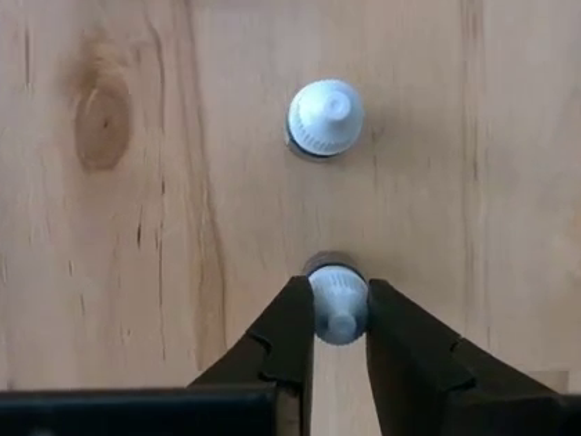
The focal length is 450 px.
Question: Depth estimate for the spot at (464, 68), please. Give it in inches. Number only.
Answer: 5.6

Question: Any idea how far the spot at (318, 33) is from the spot at (464, 68)? Give it in inches. Number only.
Answer: 1.9

Question: Work out whether the spot at (266, 183) or the spot at (385, 377) is the more distant one.
Answer: spot at (266, 183)

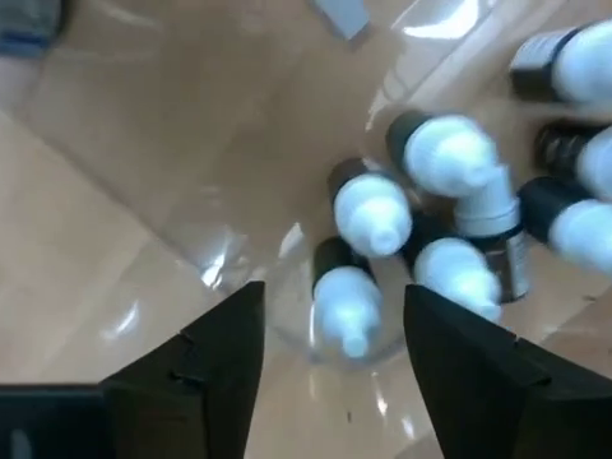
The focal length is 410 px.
Question: Depth estimate for the spot at (47, 189), please. Give it in inches. Number only.
Answer: 5.4

Question: Any idea how far the spot at (579, 357) is from the spot at (504, 103)? Give it in inches. Number only.
Answer: 4.1

Question: Work out whether the spot at (115, 43) or the spot at (579, 357) is the more distant one.
Answer: spot at (579, 357)

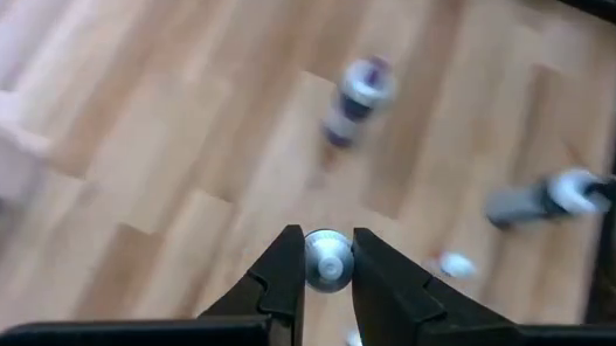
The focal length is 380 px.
Question: Depth estimate for the spot at (573, 214), please. Give it in inches. Number only.
Answer: 10.7

Question: Any idea how far the spot at (276, 81) is from the spot at (516, 299)? Give it in inches. Number only.
Answer: 11.5

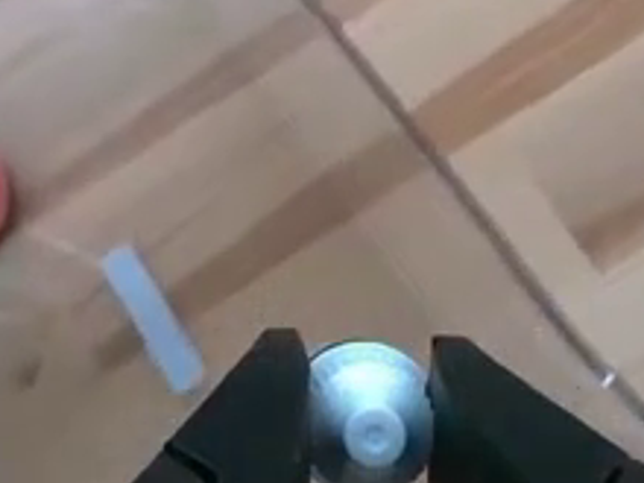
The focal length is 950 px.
Question: Depth estimate for the spot at (569, 279), please. Give it in inches. Number only.
Answer: 9.0

Question: Any idea how far the spot at (212, 352) is from the spot at (414, 10)? Give it in inches. Number only.
Answer: 4.0

